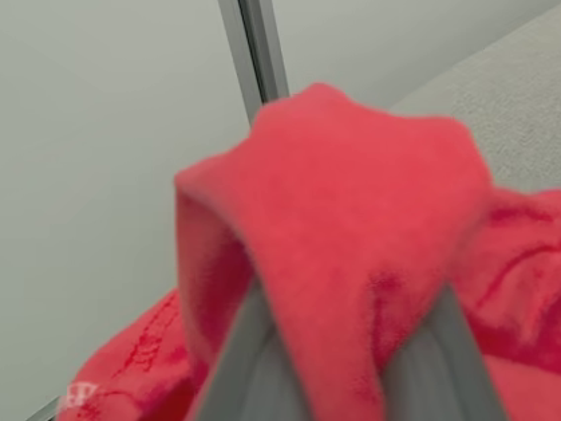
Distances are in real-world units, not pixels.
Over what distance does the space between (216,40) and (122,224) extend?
23.8 centimetres

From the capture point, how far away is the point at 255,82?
832 millimetres

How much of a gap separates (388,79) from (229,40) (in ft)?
1.02

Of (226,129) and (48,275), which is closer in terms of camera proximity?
(48,275)

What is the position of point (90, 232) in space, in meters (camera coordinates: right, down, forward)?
(-0.206, 0.022, 0.758)

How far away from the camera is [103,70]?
69.7cm

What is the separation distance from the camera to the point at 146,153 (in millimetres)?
765

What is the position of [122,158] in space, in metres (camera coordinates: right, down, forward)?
(-0.172, -0.059, 0.749)

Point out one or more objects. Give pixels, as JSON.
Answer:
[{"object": "red garment", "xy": [342, 204]}]

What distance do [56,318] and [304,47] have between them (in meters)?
0.44

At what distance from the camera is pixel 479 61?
2.205 ft

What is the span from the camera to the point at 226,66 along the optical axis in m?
0.79

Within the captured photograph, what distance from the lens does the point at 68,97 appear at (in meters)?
0.68

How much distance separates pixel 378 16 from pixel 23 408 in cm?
66.5

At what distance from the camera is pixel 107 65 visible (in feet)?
2.29

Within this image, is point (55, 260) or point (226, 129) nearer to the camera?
point (55, 260)

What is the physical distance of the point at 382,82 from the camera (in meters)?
0.98
